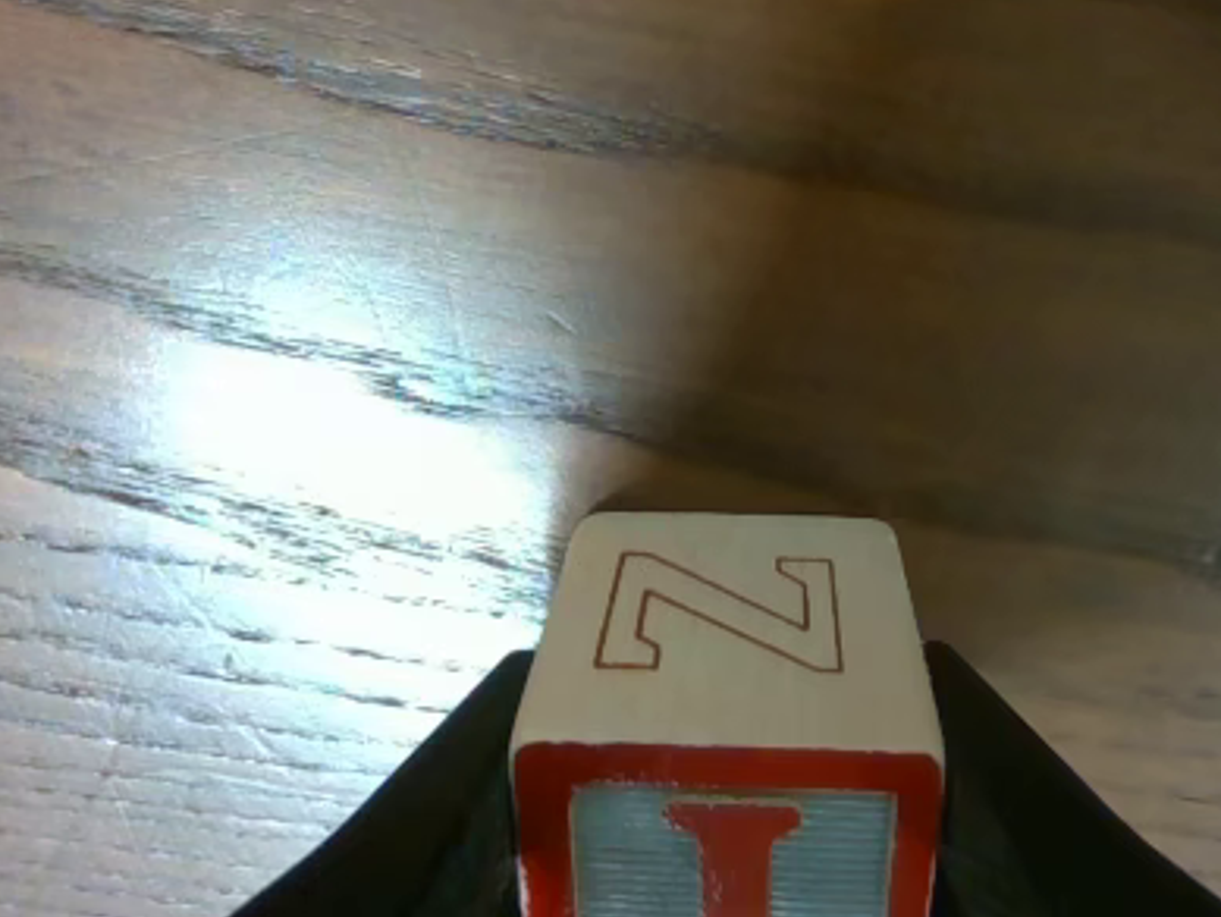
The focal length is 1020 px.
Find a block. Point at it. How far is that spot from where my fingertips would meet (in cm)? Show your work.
Where the fingertips would meet: at (710, 724), depth ≈ 9.5 cm
Block: at (726, 730), depth ≈ 7.0 cm
Ahead = object depth − fingertip depth = 7.0 − 9.5 = -2.5 cm
Right of the fingertips ≈ 0.1 cm
Down from the fingertips ≈ -0.9 cm
Total distance = √(ahead² + right² + down²) = √((-2.5)² + 0.1² + (-0.9)²) = 2.7 cm
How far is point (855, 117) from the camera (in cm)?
8.4
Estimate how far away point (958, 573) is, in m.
0.098
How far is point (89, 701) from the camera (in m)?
0.109
